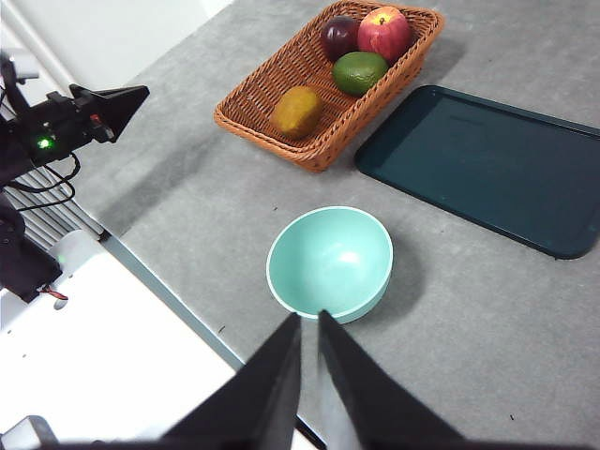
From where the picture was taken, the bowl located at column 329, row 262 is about 43 cm away.
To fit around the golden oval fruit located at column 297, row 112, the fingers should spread 6 cm.
